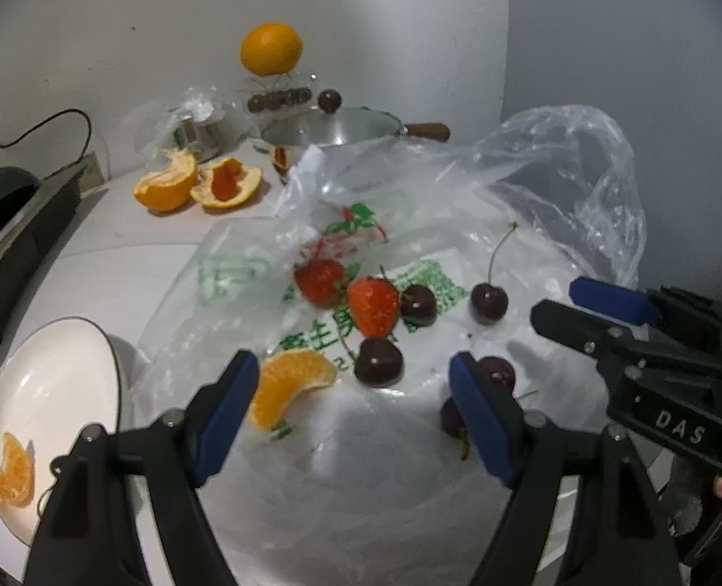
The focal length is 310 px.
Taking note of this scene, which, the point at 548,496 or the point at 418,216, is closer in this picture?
the point at 548,496

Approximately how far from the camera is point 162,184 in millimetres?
287

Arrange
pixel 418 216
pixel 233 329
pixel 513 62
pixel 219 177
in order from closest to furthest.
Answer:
1. pixel 233 329
2. pixel 418 216
3. pixel 219 177
4. pixel 513 62

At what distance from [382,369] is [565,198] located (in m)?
0.205

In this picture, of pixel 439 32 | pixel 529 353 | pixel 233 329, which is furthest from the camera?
pixel 439 32

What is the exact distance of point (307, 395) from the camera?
0.562 ft

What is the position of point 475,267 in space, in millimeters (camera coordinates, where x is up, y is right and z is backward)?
(20, 94, -241)

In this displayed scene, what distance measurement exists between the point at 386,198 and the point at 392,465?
0.160 meters

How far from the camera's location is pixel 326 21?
0.411 meters

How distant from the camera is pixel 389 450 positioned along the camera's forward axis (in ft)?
0.487

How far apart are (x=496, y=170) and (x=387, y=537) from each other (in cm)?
24.1

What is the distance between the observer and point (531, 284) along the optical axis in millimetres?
216

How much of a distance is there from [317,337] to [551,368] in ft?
0.530

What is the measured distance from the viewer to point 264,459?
14.3 cm

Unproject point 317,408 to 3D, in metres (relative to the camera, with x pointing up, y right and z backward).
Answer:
(-0.066, -0.025, -0.166)

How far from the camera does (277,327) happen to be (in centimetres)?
19.0

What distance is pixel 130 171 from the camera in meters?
0.472

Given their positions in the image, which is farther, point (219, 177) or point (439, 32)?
point (439, 32)

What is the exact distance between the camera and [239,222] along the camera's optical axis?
0.150 m

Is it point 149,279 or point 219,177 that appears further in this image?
point 219,177

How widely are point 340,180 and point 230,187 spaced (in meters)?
0.207

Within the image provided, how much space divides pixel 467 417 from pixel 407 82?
0.671 m

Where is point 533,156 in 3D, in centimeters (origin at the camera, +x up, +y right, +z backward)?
(10.1, 13.1, -19.1)
